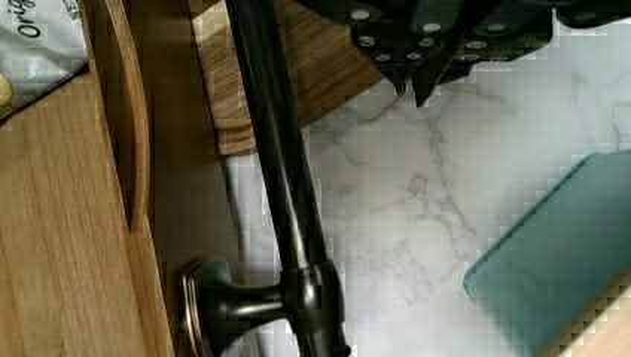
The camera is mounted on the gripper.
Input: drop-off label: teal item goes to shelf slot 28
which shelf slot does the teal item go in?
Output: Slot 28
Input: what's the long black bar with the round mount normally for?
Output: It's a handle for gripping or pulling.
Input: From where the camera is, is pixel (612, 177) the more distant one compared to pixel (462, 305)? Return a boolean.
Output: false
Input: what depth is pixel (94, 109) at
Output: approximately 27.5 cm
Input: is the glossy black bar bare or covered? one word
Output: Bare
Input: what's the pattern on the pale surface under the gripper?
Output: It has grey, marble-like veining.
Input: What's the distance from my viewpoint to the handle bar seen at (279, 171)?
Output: approximately 20.9 cm
